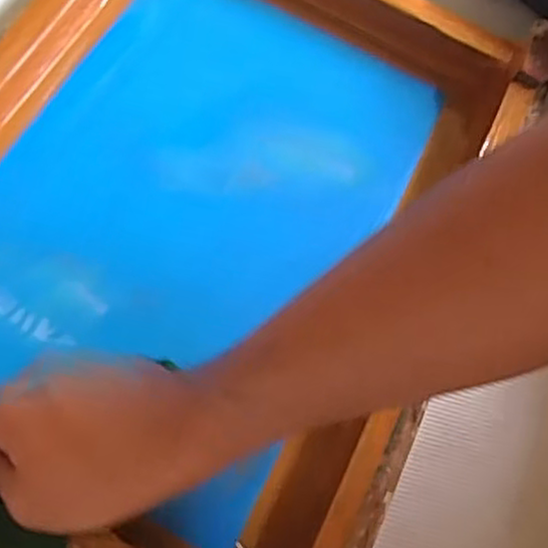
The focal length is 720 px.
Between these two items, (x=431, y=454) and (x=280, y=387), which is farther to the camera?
(x=431, y=454)

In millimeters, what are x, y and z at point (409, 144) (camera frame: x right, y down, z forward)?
(97, -94, 513)

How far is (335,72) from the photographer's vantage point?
1.713 feet

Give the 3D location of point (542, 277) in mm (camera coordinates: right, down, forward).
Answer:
(104, 0, 291)

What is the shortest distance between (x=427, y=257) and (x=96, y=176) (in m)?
0.265

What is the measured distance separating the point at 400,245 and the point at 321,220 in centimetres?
19.0

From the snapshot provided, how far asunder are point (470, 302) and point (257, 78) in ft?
0.913

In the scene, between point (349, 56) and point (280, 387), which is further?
point (349, 56)

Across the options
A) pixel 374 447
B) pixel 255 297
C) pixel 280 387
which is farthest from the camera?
pixel 255 297

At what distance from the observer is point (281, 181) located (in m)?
0.499

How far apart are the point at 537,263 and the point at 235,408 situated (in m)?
0.138

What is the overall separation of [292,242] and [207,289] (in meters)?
0.066

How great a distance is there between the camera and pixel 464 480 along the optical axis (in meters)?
0.457

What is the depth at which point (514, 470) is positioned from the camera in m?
0.455

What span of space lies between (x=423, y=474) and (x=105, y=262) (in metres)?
0.236

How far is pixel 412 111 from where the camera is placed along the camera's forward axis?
0.522 meters

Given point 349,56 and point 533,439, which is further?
point 349,56

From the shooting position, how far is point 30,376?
0.362 metres

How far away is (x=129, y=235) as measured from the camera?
18.57 inches

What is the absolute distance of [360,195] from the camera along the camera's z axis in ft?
1.645

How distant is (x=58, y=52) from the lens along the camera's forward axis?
48.2 cm

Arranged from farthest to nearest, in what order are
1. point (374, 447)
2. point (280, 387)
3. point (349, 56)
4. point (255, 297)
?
point (349, 56), point (255, 297), point (374, 447), point (280, 387)

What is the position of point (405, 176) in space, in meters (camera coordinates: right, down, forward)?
(0.092, -0.070, 0.509)
